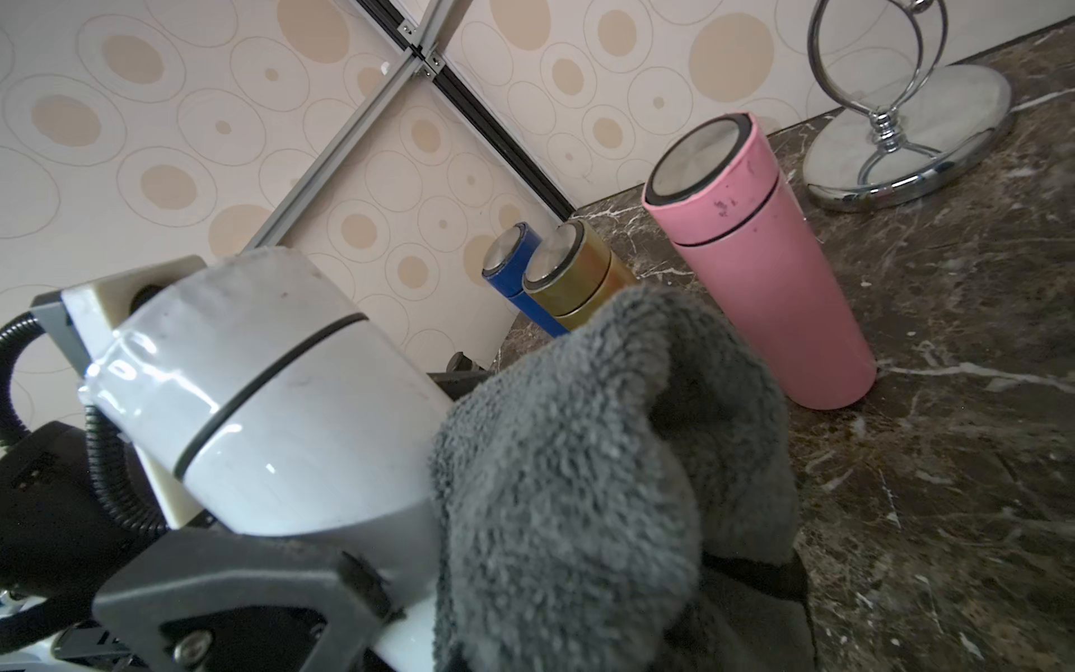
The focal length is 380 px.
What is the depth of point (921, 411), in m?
0.25
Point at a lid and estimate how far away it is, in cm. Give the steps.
Location: (501, 248)
Endpoints: (482, 273), (522, 225)
Apparent span = sqrt((522 - 482)^2 + (273 - 225)^2) = 62 px
Actual span: about 5.5 cm
Distance from the camera = focal length * actual span / apparent span = 380 * 5.5 / 62 = 33.7 cm
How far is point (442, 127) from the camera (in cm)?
74.8
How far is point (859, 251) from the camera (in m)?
0.34
